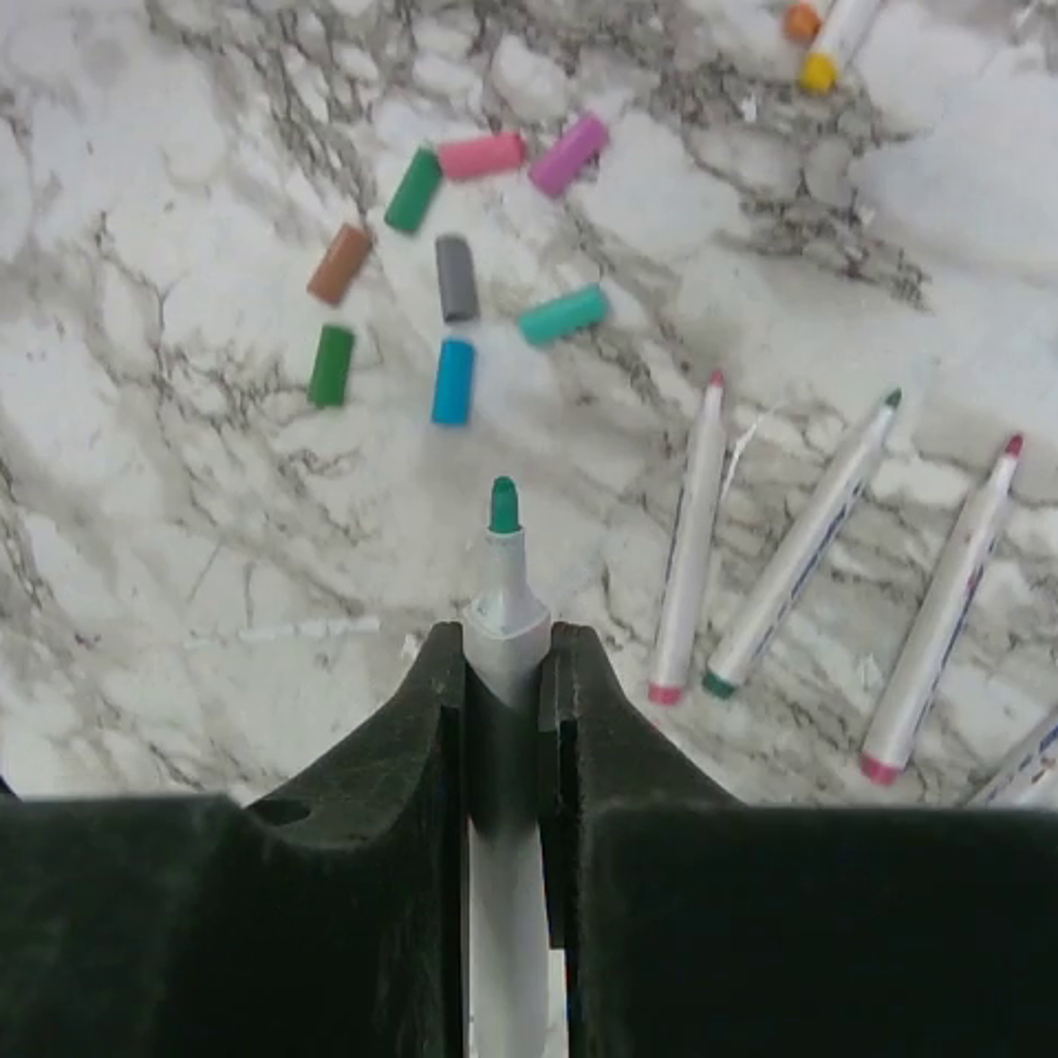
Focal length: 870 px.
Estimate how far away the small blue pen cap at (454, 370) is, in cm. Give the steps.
True span ≈ 3.1 cm
Edge pixels: (449, 425), (457, 339)
Span in pixels = √((457 - 449)² + (425 - 339)²) = 86 px
Depth = focal length × true span / span in pixels = 870 × 3.1 / 86 = 31.4 cm
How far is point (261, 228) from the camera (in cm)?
35.3
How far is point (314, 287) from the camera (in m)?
0.333
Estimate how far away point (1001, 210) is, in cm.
26.9
